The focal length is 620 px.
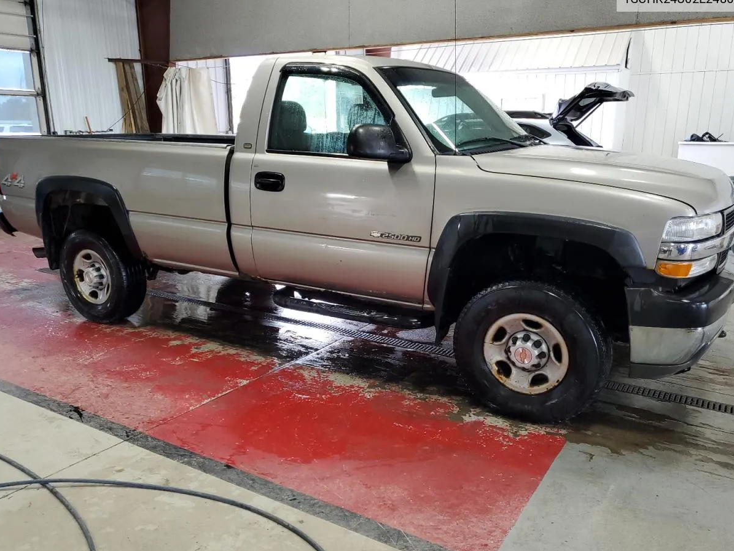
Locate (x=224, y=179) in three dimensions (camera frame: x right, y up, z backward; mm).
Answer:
(-931, 626, -4031)

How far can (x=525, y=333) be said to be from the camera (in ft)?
10.8

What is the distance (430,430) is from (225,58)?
9.56 m

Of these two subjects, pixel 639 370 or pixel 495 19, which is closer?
pixel 639 370

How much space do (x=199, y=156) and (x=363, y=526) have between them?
267cm

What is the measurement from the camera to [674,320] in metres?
2.92

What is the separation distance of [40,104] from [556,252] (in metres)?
10.6

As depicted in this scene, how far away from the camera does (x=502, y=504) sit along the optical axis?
270 cm

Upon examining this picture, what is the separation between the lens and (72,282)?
510 cm

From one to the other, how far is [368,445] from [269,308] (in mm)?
2656

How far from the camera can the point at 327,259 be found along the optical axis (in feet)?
12.4

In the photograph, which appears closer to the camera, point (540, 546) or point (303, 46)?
point (540, 546)

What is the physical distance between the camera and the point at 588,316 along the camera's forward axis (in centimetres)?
313

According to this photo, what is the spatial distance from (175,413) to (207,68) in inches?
393

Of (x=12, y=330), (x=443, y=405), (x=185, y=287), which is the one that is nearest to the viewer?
(x=443, y=405)

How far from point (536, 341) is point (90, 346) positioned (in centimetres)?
325

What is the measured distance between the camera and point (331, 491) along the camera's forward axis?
2780 mm

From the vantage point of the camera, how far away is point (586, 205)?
9.81ft

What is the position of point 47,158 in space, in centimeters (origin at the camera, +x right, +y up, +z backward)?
(-251, 92, -486)

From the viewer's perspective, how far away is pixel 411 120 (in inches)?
138

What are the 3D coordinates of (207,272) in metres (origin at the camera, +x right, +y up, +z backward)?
(-1.16, 0.02, -4.48)

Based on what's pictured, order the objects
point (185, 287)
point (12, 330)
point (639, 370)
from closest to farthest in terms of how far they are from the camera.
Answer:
point (639, 370) → point (12, 330) → point (185, 287)

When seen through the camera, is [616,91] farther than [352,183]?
Yes
